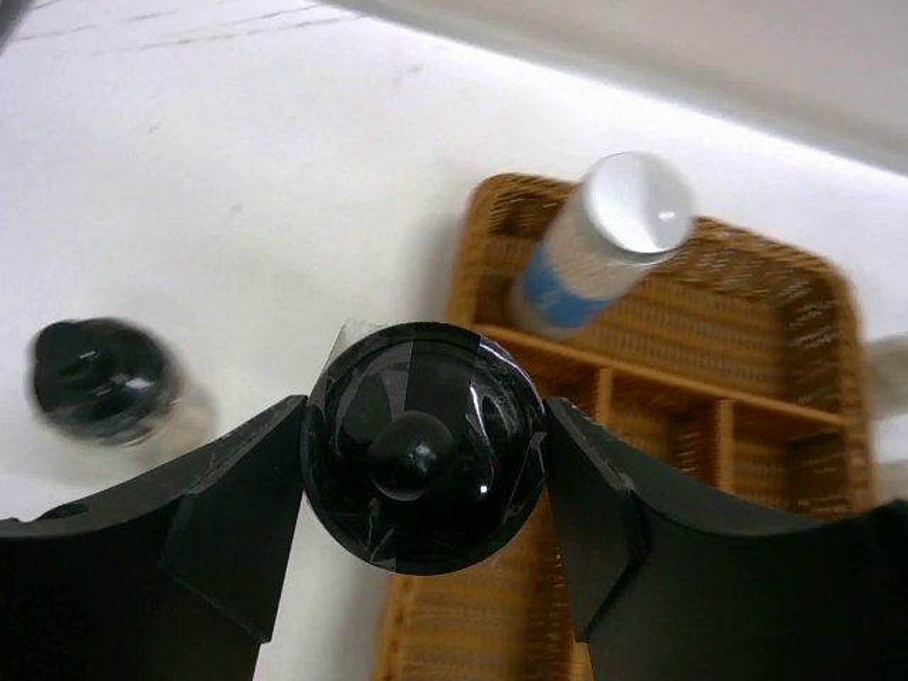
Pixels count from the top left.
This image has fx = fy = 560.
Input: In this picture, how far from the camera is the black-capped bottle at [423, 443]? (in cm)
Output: 11.2 centimetres
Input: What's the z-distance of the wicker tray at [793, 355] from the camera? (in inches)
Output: 16.6 inches
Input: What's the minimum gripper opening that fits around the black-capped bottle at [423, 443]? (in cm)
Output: 5.5 centimetres
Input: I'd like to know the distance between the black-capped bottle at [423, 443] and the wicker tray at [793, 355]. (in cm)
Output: 41.5 centimetres
